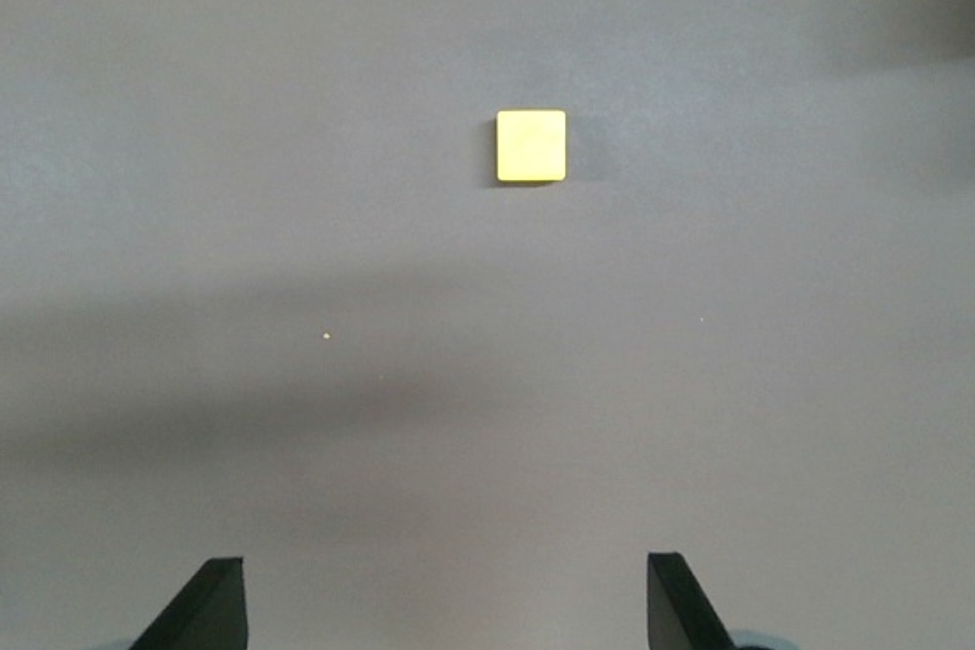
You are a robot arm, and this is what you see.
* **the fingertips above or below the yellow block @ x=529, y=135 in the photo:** Below.
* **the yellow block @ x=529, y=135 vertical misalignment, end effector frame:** 15.4cm up.
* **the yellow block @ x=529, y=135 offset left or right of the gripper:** 4.1cm to the right.
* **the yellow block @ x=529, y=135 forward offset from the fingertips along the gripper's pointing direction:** 35.7cm.
